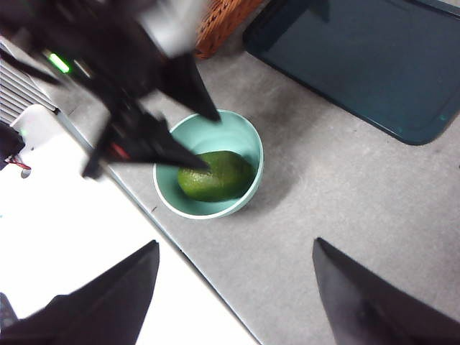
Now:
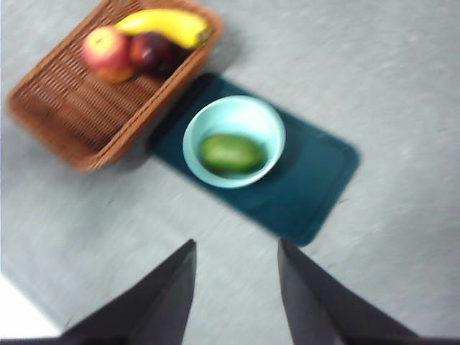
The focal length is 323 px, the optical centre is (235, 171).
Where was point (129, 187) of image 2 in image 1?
[222, 81]
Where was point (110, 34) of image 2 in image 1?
out of view
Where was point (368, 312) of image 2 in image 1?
on the gripper
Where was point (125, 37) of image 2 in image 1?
out of view
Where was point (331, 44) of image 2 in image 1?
out of view
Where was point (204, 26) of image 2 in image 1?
out of view
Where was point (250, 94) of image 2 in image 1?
out of view
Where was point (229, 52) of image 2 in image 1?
out of view
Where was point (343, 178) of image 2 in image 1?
out of view
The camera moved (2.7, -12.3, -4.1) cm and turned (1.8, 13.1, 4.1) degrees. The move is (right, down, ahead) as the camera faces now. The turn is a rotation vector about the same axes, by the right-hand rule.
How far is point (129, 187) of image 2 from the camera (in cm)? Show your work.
In image 1: (222, 81)
Lens distortion: small
Without the rotation = (222, 81) rotated by (-1.8, -13.1, -4.1) degrees = (140, 93)
Parallax in y = 93 - 187 = -94 px
Pixels from centre = 93 - 171 = -78 px
Depth = (focal length · move down - pixels from centre · move ahead) / parallax = (323 · (-12.3) - (-78) · (-4.1)) / (-94) = (-3972.9 - 319.8) / (-94) = -4292.7 / (-94) = 45.7 cm
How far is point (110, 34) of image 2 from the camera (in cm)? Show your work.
In image 1: out of view, so can't triangulate
Depth by eye ≈ 45.6 cm
